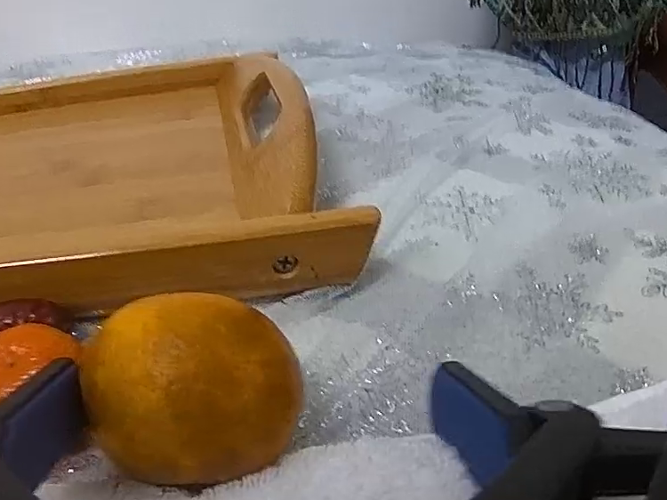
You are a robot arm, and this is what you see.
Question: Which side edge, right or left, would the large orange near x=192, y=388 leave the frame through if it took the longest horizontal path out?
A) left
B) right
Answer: B)

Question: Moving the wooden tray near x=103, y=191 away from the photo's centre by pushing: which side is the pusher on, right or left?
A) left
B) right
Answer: B)

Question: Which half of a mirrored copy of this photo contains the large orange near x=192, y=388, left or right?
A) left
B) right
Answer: B)

